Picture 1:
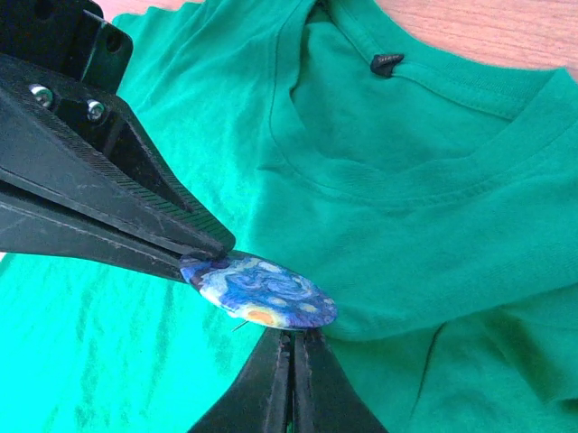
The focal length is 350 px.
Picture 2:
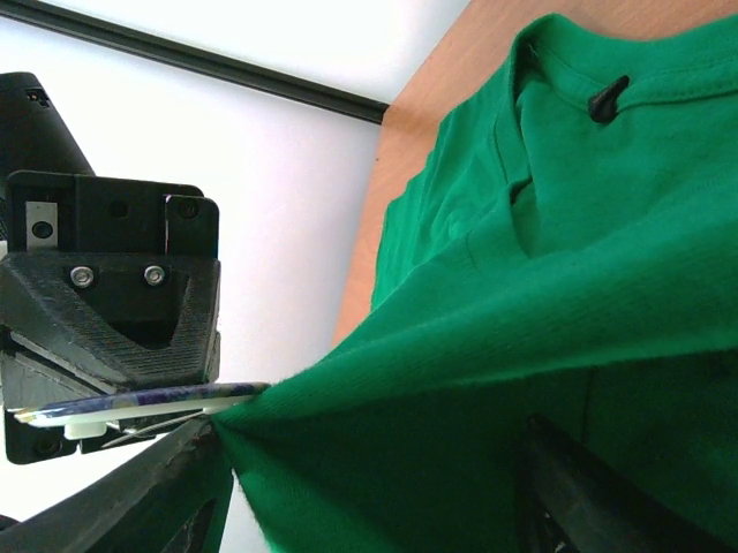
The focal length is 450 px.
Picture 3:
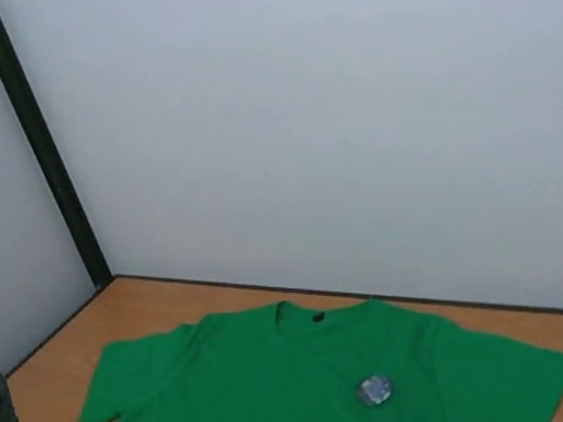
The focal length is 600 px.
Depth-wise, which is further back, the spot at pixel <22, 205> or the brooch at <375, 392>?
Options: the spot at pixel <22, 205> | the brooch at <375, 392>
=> the spot at pixel <22, 205>
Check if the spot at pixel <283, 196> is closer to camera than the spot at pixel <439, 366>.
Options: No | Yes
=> No
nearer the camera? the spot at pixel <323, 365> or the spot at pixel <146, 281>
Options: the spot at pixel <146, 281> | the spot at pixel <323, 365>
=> the spot at pixel <323, 365>
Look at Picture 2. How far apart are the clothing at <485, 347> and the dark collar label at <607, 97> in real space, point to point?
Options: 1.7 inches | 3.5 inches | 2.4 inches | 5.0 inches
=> 5.0 inches
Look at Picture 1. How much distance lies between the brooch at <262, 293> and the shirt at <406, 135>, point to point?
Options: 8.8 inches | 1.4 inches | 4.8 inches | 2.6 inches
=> 4.8 inches
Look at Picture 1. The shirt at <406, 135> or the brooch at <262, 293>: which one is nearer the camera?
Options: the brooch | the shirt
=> the brooch
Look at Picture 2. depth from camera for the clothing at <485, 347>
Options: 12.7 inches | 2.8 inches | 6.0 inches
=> 2.8 inches
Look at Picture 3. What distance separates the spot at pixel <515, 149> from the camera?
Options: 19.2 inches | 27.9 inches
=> 27.9 inches
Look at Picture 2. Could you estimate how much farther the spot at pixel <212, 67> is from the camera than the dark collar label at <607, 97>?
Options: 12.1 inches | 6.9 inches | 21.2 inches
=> 21.2 inches
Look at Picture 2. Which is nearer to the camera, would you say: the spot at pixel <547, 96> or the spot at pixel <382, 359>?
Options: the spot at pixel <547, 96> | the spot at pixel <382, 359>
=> the spot at pixel <382, 359>
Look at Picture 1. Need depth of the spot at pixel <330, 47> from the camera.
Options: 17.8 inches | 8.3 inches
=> 8.3 inches
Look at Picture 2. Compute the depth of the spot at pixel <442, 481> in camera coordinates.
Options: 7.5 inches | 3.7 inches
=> 3.7 inches
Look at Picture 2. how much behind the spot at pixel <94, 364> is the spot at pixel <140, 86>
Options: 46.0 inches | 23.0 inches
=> 23.0 inches
